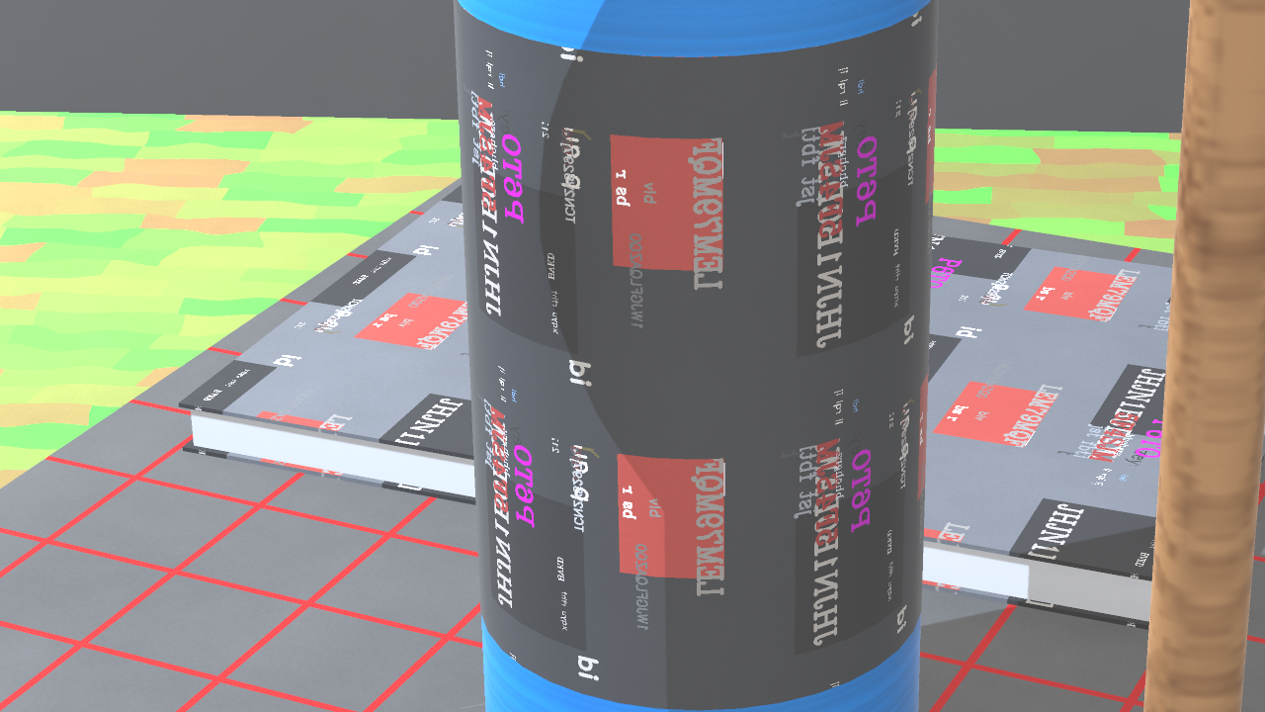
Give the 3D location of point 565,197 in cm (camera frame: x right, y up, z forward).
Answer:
(-1.0, 2.4, 43.3)

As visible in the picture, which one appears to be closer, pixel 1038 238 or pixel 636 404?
pixel 636 404

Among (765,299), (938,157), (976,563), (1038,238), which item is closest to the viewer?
(765,299)

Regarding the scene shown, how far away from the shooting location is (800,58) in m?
0.421

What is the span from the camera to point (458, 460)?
0.615 m

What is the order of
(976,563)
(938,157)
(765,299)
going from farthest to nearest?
1. (938,157)
2. (976,563)
3. (765,299)

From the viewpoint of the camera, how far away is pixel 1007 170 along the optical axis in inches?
31.24

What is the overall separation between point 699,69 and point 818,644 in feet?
0.331

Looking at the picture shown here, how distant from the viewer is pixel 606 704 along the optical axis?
1.534 ft

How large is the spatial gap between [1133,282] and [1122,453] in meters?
0.092

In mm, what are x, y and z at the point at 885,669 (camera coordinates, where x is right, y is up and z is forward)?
(42, -52, 478)

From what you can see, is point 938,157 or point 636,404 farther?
point 938,157

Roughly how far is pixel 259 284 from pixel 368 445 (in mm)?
119

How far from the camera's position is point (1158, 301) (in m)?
0.679

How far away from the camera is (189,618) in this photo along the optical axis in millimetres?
574

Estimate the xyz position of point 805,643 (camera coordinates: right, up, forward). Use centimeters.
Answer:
(2.8, -4.6, 46.3)

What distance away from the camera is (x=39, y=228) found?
767mm

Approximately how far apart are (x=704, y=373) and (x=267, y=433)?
0.215m

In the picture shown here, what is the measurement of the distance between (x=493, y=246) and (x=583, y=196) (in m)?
0.024

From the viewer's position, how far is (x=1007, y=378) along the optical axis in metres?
0.642

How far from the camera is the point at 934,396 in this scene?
2.080 ft

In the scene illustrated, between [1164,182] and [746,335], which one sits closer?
[746,335]

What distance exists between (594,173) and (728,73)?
26mm
